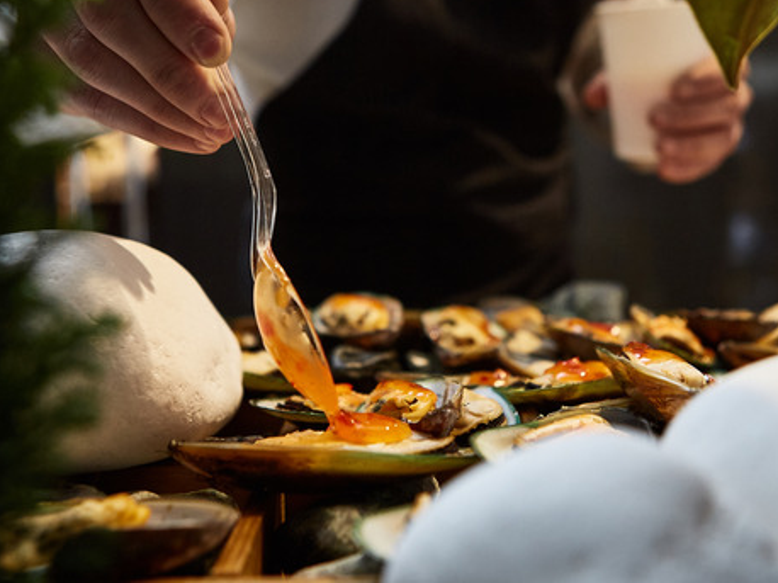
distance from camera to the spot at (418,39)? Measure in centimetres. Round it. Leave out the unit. 82
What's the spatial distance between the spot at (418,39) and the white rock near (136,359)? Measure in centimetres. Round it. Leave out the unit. 49
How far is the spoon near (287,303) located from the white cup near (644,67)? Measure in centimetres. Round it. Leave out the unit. 27
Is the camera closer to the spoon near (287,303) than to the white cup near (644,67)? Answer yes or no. yes
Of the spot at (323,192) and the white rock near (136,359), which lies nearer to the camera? white rock near (136,359)
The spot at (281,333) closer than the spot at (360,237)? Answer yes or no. yes
